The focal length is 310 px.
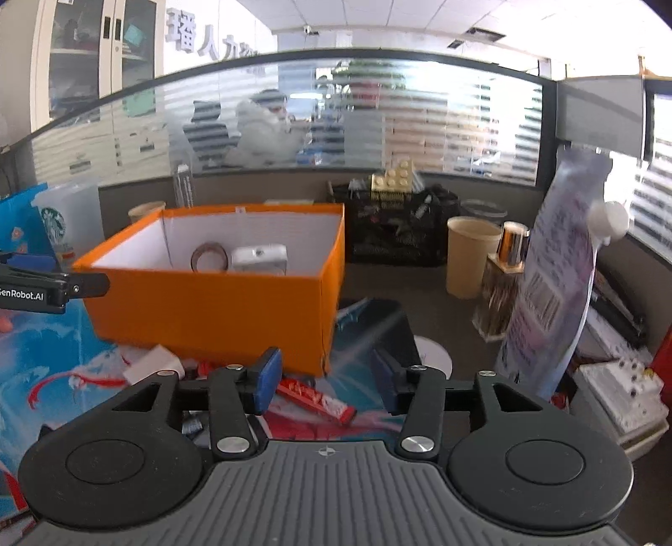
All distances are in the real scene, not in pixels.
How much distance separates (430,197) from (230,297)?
0.376m

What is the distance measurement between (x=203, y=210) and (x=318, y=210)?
0.167m

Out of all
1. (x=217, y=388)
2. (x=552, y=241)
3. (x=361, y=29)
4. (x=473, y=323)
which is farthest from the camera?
(x=361, y=29)

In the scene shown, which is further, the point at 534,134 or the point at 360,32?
the point at 360,32

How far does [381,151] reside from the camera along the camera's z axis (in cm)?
51.0

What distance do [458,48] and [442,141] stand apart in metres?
5.044

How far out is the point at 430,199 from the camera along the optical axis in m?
0.482

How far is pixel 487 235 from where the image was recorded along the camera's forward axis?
1.224ft

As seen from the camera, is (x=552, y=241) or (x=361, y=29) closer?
(x=552, y=241)

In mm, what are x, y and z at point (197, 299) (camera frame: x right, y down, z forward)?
(-108, 17, 250)

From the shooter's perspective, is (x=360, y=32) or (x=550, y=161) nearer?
(x=550, y=161)

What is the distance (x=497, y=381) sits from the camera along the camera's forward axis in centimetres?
7.8

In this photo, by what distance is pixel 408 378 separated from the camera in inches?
3.70

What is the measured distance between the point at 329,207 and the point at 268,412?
0.262m

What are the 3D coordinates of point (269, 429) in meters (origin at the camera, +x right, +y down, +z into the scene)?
(-0.044, 0.120, 0.227)

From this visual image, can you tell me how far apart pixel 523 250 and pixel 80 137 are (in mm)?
920

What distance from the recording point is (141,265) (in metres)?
0.402

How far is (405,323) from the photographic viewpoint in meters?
0.345

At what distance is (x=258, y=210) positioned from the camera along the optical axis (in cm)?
41.2

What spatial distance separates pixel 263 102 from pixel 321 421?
513mm

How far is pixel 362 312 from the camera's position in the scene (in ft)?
1.215

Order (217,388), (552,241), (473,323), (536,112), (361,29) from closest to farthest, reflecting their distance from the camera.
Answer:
(217,388), (552,241), (473,323), (536,112), (361,29)

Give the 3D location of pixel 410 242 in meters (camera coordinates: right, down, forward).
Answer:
(0.132, -0.057, 0.472)
